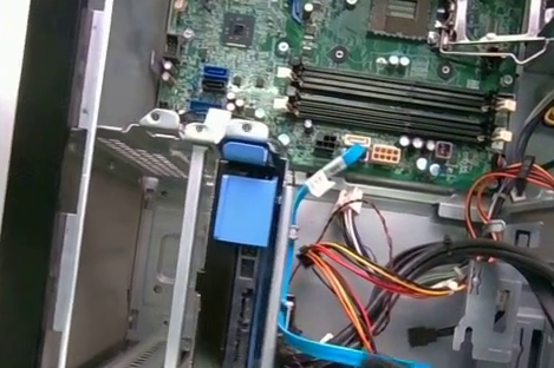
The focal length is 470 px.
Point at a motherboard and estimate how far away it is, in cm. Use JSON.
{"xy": [318, 51], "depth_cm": 32.4}
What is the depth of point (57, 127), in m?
0.17
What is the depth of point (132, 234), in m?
0.32
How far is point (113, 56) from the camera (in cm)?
25.1
